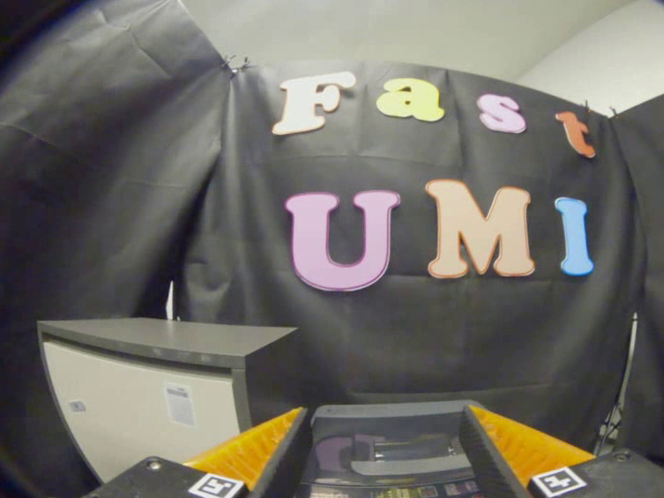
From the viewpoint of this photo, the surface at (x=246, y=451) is 8.5 centimeters away.
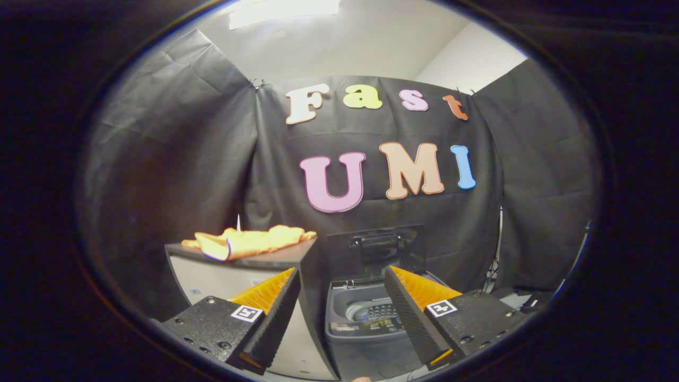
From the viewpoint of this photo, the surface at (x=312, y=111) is 82.4 centimeters away.
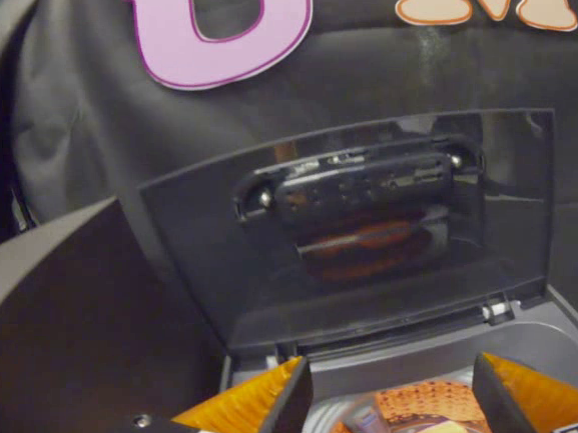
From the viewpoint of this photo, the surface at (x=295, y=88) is 41.3 centimeters away.
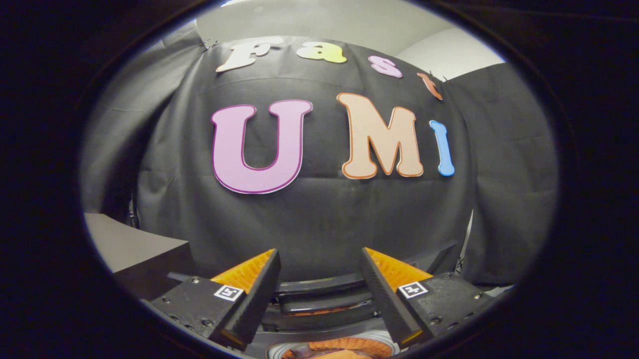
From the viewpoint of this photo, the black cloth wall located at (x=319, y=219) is 42.7 centimeters away.
